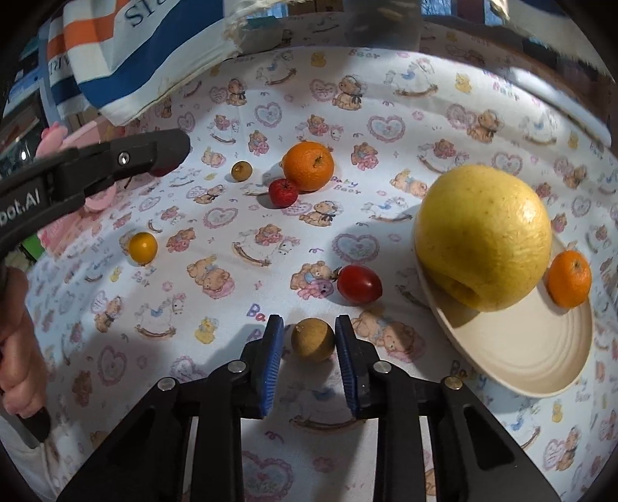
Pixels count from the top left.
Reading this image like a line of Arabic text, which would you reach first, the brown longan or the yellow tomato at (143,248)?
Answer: the brown longan
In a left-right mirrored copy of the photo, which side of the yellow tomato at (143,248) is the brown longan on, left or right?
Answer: left
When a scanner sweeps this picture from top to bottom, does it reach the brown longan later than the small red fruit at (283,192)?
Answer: yes
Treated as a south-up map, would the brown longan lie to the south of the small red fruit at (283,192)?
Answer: no
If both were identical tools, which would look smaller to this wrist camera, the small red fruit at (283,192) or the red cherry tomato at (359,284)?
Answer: the small red fruit
